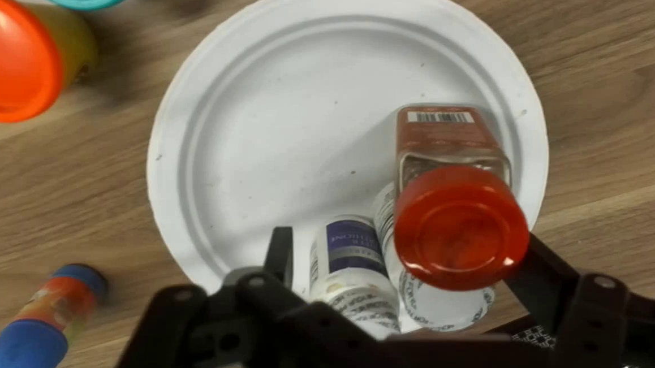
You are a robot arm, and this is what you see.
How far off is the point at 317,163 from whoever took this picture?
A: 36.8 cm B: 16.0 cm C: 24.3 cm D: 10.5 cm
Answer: C
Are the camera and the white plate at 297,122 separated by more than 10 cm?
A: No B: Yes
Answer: B
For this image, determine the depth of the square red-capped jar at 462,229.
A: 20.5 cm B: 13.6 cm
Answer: B
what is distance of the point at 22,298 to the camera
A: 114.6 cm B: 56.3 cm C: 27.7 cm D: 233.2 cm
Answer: C
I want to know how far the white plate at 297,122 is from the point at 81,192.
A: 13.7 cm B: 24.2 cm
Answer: A
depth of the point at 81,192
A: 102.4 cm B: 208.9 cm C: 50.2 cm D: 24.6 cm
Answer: D
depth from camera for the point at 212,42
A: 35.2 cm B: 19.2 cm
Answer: B
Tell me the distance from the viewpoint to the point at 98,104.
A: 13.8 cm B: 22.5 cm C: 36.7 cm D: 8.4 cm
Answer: B
